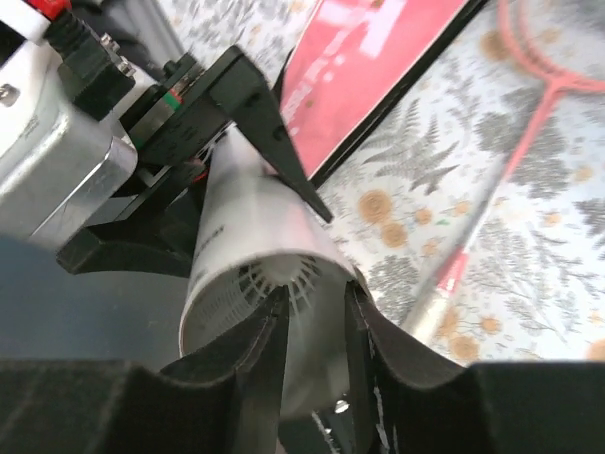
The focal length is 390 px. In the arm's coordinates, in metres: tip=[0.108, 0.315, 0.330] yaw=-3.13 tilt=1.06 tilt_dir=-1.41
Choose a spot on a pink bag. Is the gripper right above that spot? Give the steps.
Pink bag: at (363, 50)
Where the gripper would land: (387, 305)
Gap right in the picture: about -0.020 m
Gap up in the picture: about 0.309 m
Picture right, in the arm's axes = (cos(yaw), sin(yaw)) = (cos(-3.13), sin(-3.13)) = (-1.000, -0.012)
Picture up, in the arm's axes = (-sin(yaw), cos(yaw)) = (0.012, -1.000)
Move = gap right * picture right + gap up * picture up = -0.020 * (-1.000, -0.012) + 0.309 * (0.012, -1.000) = (0.024, -0.309) m
Goal = tip + move = (0.108, 0.315) + (0.024, -0.309) = (0.132, 0.006) m
Distance to move = sqrt(0.024^2 + (-0.309)^2) = 0.310 m
Lined up (within 0.02 m)? 0.310 >= 0.02, so no
